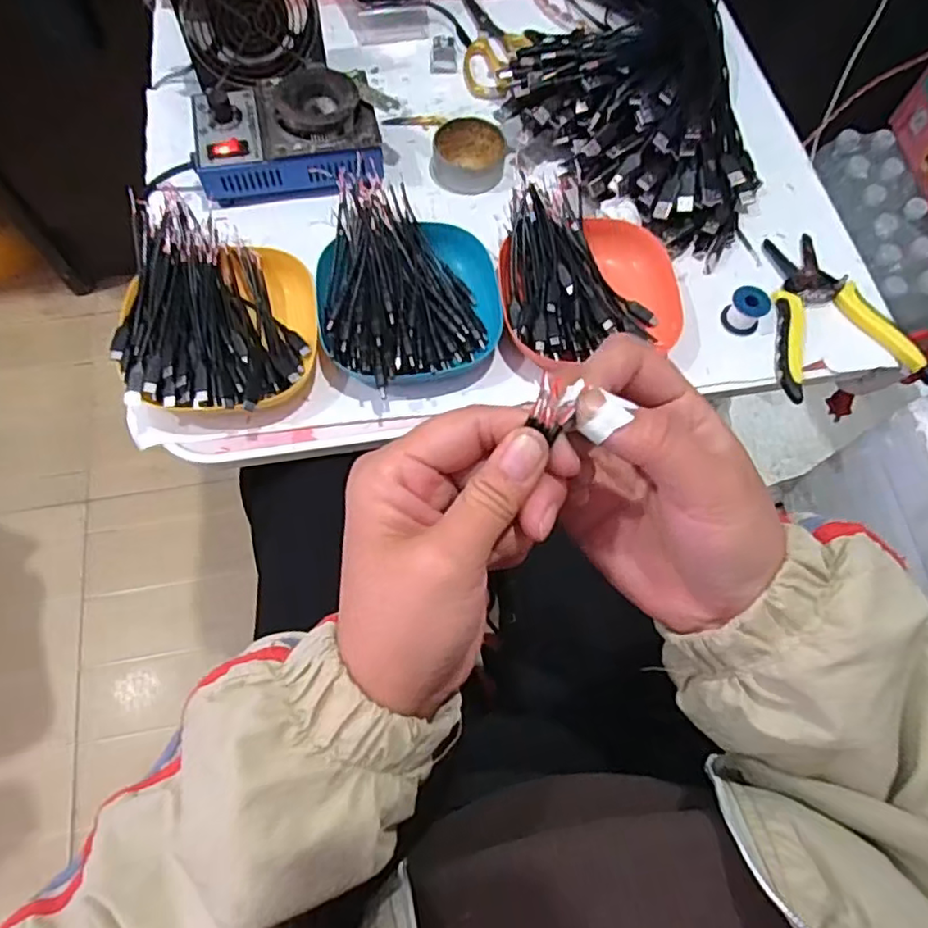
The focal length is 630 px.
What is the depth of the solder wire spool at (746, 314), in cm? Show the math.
Edge pixels: (763, 290), (729, 332)
Physical size ≈ 4.4 cm
Size in pixels = √((763 − 729)² + (332 − 290)²) = 54 px
Depth = focal length × physical size ÷ size in pixels = 630 × 4.4 ÷ 54 = 51.3 cm
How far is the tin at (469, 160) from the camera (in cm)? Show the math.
Edge pixels: (468, 117), (468, 195)
Physical size ≈ 7.0 cm
Size in pixels = 195 − 117 = 78 px
Depth = focal length × physical size ÷ size in pixels = 630 × 7.0 ÷ 78 = 56.5 cm
